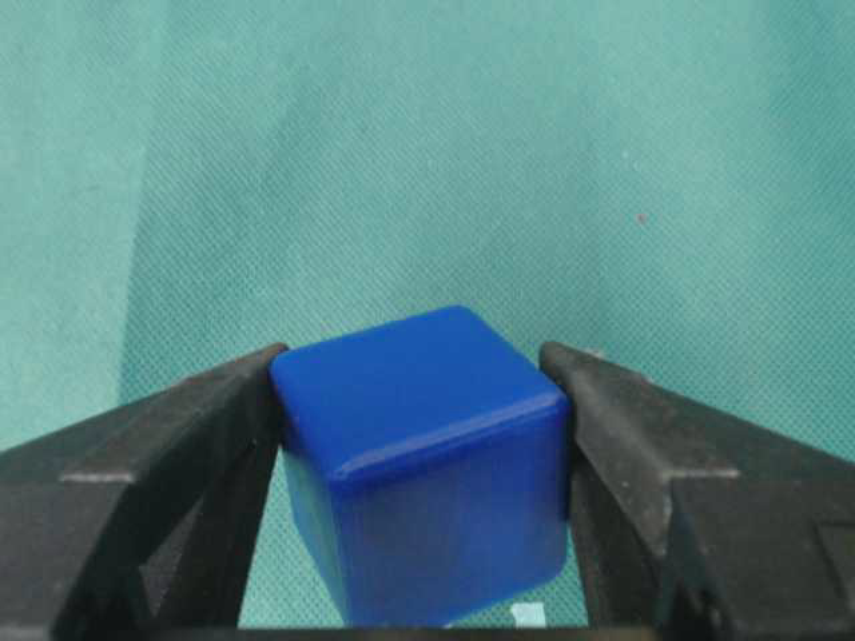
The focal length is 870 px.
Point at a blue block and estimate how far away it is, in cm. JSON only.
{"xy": [425, 461], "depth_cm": 11.6}
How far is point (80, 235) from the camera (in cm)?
22.5
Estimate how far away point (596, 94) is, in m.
0.230
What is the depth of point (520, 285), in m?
0.220
